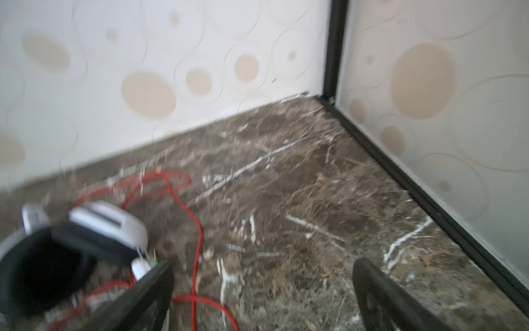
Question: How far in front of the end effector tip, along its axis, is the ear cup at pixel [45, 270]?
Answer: About 3 inches along the axis.

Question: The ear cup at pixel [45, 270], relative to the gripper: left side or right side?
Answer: That's left.

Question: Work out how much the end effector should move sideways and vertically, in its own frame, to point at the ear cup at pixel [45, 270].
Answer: Move the gripper 10 inches left and 4 inches down.

